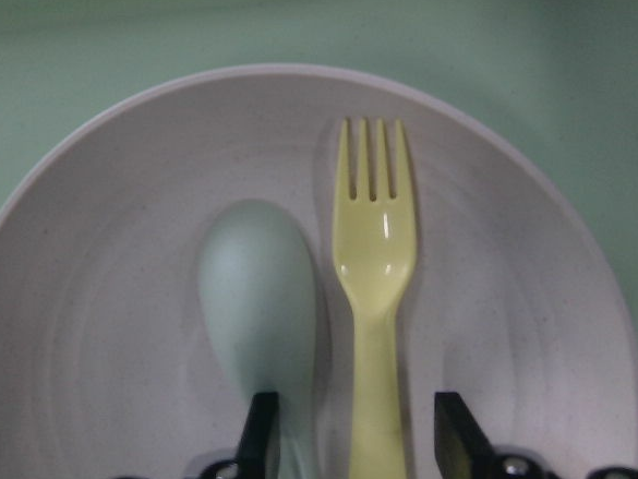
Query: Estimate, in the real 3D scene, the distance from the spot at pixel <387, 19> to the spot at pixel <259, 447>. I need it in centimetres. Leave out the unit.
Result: 13.0
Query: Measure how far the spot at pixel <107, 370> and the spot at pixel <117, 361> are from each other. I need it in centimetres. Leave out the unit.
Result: 0.5
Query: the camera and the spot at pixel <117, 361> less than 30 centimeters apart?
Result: yes
